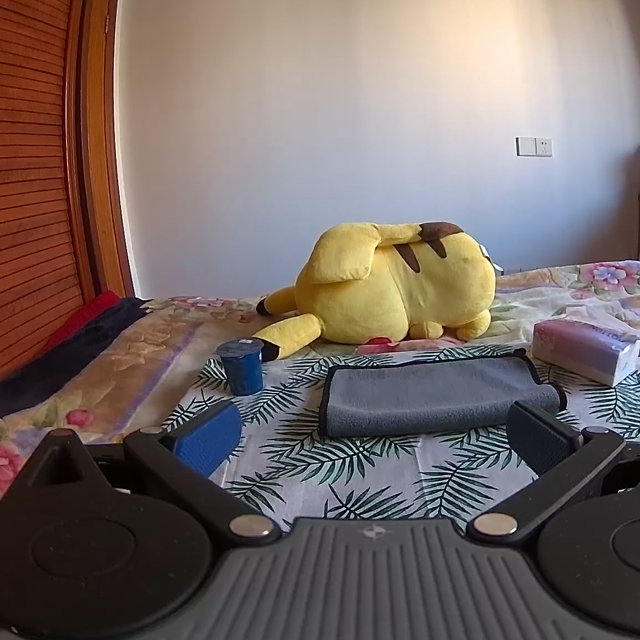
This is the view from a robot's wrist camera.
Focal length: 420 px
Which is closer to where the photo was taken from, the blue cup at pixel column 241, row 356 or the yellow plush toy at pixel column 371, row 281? blue cup
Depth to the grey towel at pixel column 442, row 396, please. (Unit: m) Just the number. 0.518
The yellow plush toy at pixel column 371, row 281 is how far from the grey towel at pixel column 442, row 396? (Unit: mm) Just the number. 292
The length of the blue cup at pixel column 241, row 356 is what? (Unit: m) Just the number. 0.080
